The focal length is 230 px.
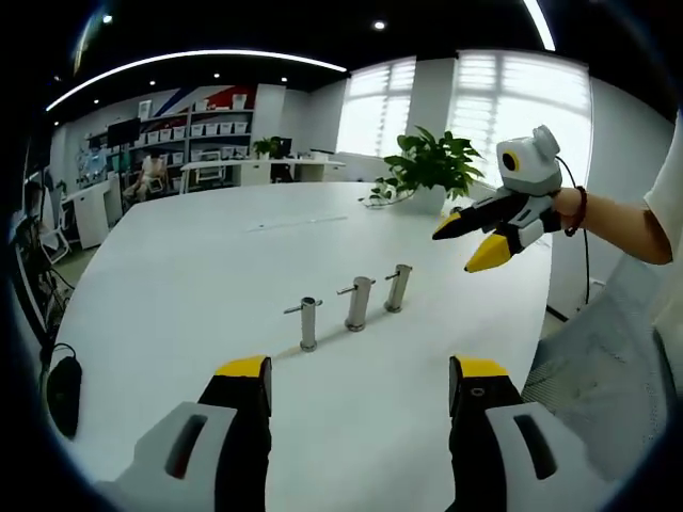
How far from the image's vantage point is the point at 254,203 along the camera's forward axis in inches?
27.49

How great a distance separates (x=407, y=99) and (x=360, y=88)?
1.240 meters

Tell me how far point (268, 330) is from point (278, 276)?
0.384ft

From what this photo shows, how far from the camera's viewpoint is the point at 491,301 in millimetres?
356

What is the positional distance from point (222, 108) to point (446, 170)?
5016mm

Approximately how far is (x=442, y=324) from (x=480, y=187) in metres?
2.387

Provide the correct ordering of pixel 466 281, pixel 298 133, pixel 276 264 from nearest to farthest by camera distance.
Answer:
1. pixel 276 264
2. pixel 466 281
3. pixel 298 133

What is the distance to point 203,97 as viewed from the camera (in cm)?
306.0

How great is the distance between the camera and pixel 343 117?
3.727 meters

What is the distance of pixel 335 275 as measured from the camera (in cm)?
36.9

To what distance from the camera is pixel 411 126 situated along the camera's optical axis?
262.6cm

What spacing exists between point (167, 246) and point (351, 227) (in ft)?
1.515

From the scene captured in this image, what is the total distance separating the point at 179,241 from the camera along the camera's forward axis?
388 mm

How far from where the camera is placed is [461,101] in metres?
2.019

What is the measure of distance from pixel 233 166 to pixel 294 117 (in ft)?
7.471

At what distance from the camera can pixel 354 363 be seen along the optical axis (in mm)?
219

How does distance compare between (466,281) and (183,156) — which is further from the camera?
(183,156)

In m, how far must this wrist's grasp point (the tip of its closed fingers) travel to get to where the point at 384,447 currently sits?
0.099

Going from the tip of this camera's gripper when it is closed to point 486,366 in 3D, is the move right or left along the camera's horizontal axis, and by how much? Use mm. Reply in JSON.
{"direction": "right", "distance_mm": 57}

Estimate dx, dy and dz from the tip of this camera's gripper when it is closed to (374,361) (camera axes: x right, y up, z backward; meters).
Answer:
(0.015, -0.049, -0.109)

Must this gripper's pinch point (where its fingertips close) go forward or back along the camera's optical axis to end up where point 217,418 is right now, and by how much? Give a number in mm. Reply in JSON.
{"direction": "back", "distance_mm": 68}

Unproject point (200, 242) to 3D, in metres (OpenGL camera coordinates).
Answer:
(-0.335, 0.038, -0.399)

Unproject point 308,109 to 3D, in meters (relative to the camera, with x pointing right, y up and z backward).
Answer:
(-1.168, 3.701, -4.542)

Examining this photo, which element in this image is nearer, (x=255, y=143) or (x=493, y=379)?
(x=493, y=379)

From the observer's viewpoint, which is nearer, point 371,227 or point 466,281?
point 466,281

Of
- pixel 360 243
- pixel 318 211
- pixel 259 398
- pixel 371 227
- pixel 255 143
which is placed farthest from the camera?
pixel 255 143

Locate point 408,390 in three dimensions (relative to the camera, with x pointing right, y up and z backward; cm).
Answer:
(5.1, -12.9, -19.3)
